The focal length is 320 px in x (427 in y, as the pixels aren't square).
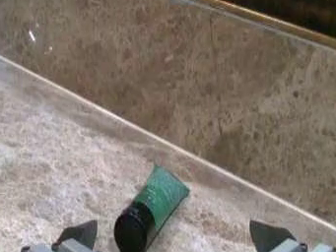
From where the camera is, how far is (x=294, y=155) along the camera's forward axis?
0.324 m

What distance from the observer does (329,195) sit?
31.7 cm

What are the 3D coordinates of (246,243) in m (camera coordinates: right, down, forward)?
(0.064, 0.072, 0.265)

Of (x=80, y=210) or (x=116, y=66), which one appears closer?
(x=80, y=210)

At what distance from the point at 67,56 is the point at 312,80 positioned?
0.288 meters

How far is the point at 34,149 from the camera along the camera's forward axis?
0.293 meters

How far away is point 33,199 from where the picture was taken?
0.238m

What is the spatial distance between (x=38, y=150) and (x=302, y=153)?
0.831ft

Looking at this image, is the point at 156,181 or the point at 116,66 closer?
the point at 156,181

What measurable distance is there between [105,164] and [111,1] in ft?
0.507

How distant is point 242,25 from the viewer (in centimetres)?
32.3

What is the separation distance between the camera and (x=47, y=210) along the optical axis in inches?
9.16

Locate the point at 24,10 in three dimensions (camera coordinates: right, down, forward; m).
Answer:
(-0.194, -0.117, 0.427)

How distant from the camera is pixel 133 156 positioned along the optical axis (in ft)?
1.081

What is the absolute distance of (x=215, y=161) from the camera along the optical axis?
1.171 ft

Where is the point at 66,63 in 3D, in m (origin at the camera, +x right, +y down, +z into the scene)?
(-0.132, -0.061, 0.413)

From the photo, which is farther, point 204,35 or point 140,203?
point 204,35

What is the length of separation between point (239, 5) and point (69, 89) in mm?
229

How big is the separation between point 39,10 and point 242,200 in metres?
0.313

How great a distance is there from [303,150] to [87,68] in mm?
259

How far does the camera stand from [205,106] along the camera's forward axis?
351 mm
